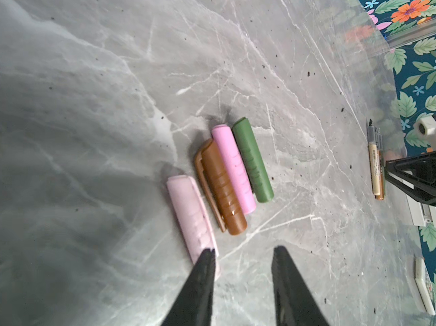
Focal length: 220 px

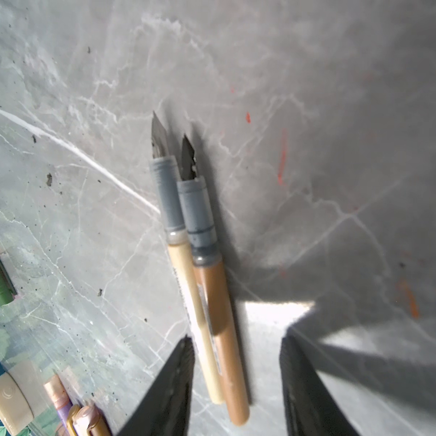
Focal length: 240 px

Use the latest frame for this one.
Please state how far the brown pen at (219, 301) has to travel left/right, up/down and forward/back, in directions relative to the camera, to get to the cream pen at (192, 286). Left 1.1 cm / up 0.5 cm / forward 0.3 cm
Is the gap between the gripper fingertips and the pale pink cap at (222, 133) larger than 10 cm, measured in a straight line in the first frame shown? No
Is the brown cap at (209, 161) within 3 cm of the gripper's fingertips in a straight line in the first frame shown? No
